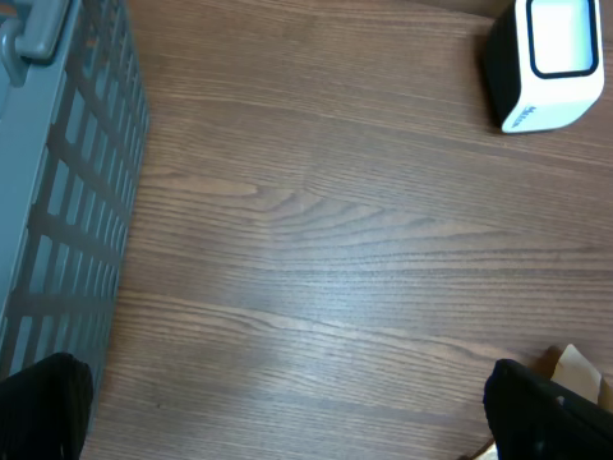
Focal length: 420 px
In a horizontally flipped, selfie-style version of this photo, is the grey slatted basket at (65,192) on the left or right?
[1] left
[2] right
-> [2] right
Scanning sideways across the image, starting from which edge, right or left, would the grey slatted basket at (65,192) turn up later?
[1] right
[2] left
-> [1] right
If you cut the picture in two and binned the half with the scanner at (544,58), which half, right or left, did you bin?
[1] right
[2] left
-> [1] right
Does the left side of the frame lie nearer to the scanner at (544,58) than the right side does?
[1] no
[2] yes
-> [1] no
